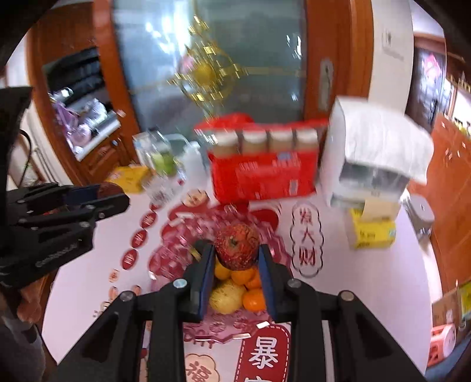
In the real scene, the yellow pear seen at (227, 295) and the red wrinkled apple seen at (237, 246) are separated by 8 in, point to point.
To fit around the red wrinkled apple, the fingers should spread 1 in.
